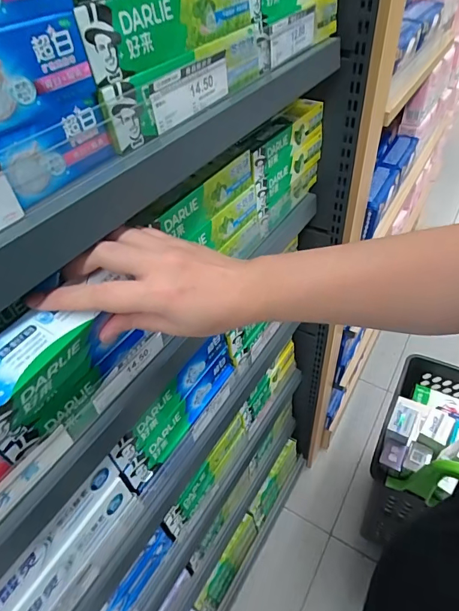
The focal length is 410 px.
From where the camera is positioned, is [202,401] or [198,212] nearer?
[198,212]

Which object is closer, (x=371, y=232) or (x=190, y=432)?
(x=190, y=432)

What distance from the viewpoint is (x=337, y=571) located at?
3.941 feet

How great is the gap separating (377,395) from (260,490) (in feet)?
2.293

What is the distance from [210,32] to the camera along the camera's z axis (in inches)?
13.54

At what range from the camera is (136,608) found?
0.692 m

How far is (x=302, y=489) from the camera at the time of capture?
137.3 centimetres

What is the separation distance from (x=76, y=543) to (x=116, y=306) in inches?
13.64

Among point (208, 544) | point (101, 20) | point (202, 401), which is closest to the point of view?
point (101, 20)

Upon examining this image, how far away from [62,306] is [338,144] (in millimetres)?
523

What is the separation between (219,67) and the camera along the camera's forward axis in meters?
0.357

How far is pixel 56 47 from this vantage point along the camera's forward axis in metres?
0.247

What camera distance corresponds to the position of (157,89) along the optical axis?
0.310 m

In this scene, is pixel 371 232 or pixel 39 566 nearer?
pixel 39 566

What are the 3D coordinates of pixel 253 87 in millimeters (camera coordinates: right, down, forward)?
(25, -221, 408)

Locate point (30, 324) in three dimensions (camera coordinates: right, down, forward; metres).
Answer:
(-0.137, 0.013, 0.286)

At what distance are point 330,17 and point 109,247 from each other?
1.371 ft

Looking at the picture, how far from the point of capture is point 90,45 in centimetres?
26.4

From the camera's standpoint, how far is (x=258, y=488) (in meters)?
1.080

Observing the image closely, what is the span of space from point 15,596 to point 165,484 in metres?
0.223

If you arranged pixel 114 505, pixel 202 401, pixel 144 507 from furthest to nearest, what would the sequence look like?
pixel 202 401 > pixel 144 507 > pixel 114 505

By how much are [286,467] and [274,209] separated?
87.3cm

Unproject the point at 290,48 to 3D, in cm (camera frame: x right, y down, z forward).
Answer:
(6.8, -28.3, 44.0)
